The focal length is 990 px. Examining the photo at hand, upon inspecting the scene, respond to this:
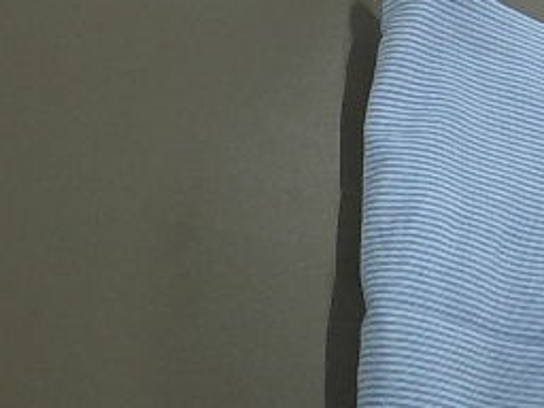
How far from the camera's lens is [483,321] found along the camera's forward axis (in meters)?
0.357

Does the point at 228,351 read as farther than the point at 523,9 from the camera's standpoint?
No

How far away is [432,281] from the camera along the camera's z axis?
350mm

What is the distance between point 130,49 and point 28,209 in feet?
0.227

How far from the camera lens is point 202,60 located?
1.148ft

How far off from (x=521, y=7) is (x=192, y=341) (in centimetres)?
20.8

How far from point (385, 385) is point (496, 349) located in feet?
0.165

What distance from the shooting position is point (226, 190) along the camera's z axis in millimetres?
337

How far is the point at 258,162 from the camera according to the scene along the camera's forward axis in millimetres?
346

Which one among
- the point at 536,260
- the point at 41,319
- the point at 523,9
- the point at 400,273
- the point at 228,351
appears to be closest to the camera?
the point at 41,319

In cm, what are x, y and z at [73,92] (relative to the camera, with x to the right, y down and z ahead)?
(-6.6, -3.7, 32.6)

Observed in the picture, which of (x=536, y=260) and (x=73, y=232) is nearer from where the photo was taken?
(x=73, y=232)

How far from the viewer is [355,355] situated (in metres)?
0.338

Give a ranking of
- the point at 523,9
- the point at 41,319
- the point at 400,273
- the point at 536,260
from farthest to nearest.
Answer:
1. the point at 523,9
2. the point at 536,260
3. the point at 400,273
4. the point at 41,319

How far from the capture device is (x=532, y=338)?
1.193ft

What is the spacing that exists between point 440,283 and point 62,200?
0.134 meters

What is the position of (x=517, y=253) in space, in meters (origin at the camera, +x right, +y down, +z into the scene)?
(0.091, 0.018, 0.373)

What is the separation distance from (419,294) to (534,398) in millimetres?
56

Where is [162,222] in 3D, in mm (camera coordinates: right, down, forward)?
(-36, 6, 325)

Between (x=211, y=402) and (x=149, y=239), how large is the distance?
5.5 centimetres

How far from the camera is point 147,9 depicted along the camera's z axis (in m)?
0.347

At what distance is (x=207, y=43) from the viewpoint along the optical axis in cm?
35.2
